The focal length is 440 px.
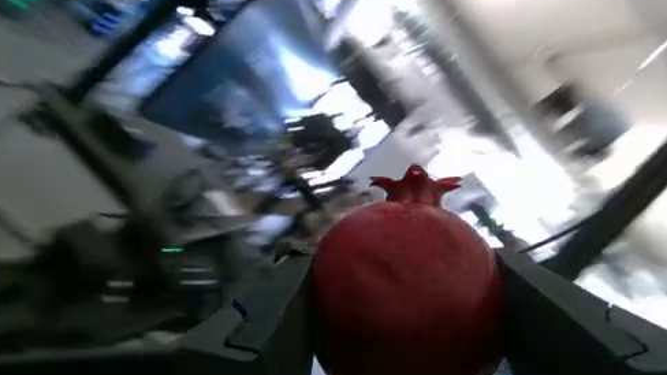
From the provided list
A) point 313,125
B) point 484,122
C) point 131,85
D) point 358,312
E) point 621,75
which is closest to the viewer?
point 358,312

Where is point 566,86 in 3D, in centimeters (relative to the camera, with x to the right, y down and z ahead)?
(184.3, -79.5, 335.6)

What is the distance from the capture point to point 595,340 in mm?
61

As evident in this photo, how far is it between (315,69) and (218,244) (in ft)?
1.863

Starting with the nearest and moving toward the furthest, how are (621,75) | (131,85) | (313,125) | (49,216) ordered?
1. (131,85)
2. (49,216)
3. (621,75)
4. (313,125)

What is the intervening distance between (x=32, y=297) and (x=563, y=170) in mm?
4235

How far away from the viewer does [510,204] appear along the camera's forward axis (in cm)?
414.8

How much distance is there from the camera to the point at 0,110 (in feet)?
9.210

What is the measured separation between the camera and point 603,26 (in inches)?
106.68

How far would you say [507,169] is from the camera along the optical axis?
4.131 m

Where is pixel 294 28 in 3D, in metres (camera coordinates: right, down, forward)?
(-0.089, -0.369, 1.031)

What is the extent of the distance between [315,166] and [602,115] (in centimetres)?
227.6

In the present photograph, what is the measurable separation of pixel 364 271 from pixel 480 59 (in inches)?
166.69

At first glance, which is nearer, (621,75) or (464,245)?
(464,245)

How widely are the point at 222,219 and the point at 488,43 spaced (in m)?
3.402

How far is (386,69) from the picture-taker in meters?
4.317

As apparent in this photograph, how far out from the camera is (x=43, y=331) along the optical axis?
1.124 ft

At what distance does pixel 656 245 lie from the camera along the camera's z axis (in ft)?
11.715

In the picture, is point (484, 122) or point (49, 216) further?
point (484, 122)

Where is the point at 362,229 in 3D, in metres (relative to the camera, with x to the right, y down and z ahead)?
(0.006, 0.008, 0.090)

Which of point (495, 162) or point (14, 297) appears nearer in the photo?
point (14, 297)

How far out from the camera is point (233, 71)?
3.257 ft

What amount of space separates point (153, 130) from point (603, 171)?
149.89 inches
